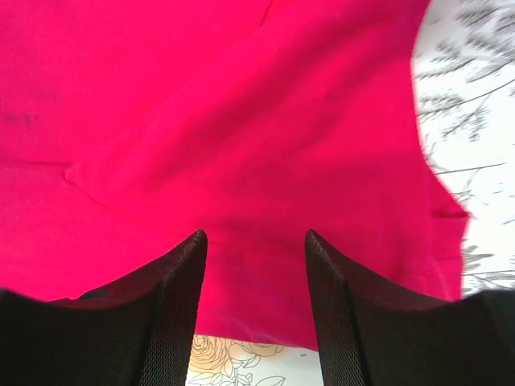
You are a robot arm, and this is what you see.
Q1. Is the gripper lined up with the cloth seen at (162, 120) to within 4 centimetres? (yes/no)
A1. no

Q2. With 20 centimetres more along my pointing direction, would I still be short of the cloth? (yes/no)
A2. no

